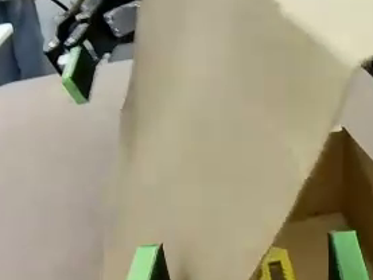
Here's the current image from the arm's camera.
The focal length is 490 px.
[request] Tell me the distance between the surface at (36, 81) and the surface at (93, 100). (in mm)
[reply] I'd say 178 millimeters.
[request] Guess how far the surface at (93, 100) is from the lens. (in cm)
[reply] 71.0 centimeters or so.
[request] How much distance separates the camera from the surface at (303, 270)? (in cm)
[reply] Around 35.9 centimeters.
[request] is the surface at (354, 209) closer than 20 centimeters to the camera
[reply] No
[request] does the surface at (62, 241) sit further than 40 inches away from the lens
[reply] No
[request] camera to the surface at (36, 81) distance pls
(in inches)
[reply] Roughly 32.6 inches from the viewpoint.
